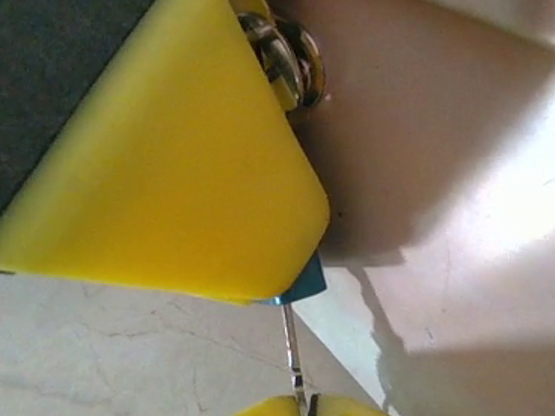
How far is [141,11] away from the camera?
0.06 metres

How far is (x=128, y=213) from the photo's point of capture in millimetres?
60

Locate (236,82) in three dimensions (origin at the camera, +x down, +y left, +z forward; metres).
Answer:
(-0.014, 0.004, 0.065)

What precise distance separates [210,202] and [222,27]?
1.9 centimetres

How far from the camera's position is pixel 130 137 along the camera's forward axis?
58 mm

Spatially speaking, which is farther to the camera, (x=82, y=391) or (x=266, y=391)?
(x=82, y=391)

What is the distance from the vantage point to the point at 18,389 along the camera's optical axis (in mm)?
237

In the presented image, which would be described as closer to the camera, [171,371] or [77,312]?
[171,371]

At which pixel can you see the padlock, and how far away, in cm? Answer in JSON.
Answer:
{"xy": [308, 281], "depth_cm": 8.3}

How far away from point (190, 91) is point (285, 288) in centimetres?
3.2

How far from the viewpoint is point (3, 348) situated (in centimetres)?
25.5

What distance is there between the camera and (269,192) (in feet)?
0.24

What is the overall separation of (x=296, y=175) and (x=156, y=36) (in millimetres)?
25

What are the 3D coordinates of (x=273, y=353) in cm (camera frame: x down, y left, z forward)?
(4.9, 0.1, 20.1)

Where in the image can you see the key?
[296,364]

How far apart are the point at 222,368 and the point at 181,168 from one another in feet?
0.51

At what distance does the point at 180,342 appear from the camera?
0.22 metres

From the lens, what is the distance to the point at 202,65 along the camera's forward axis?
61 mm

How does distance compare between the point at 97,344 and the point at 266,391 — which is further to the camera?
the point at 97,344
